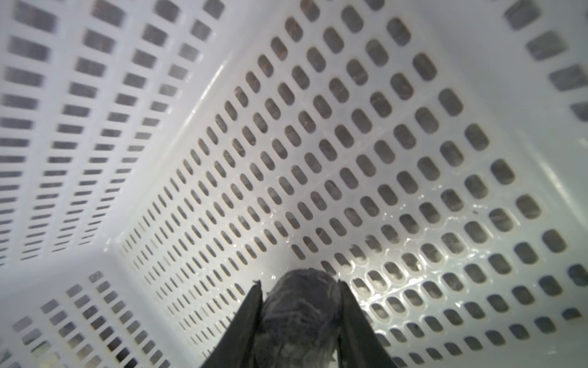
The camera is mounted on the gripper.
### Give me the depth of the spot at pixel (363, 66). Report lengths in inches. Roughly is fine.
3 in

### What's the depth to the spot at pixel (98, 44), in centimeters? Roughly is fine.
7 cm

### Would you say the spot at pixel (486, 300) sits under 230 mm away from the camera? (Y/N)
Y

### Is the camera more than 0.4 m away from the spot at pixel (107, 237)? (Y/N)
N

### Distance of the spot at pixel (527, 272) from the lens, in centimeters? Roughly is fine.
9 cm

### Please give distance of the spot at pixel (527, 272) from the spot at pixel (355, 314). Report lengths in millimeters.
78 mm

